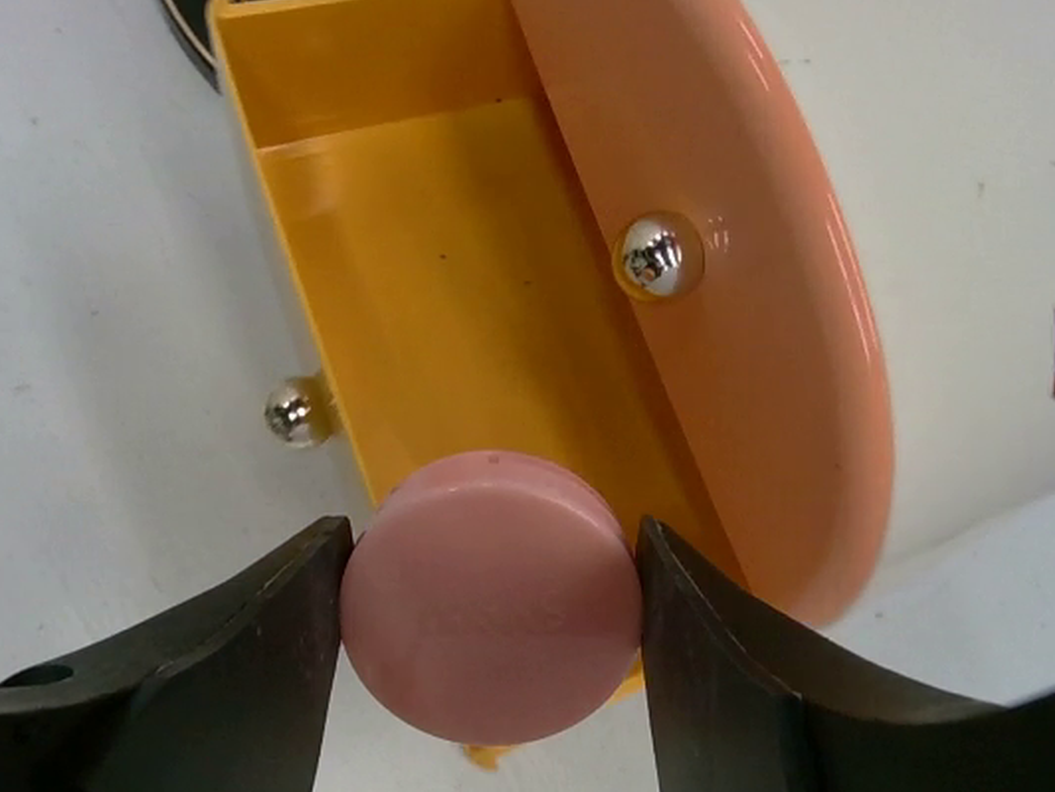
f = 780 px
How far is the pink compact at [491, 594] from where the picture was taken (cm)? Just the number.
13.3
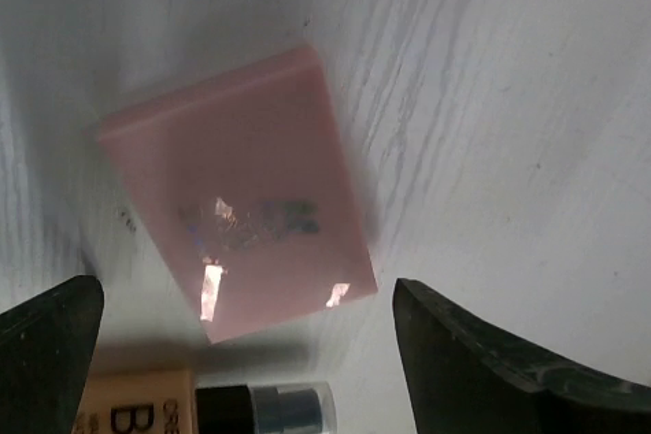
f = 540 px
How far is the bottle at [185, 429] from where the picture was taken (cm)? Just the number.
15.5
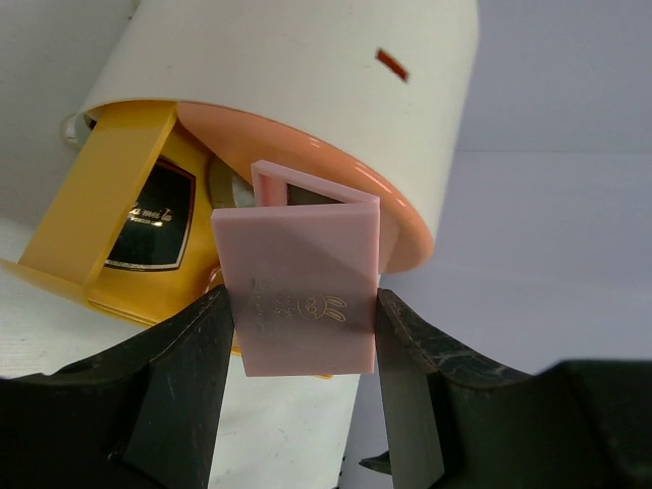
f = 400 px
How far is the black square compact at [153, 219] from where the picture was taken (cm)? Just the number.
22.9
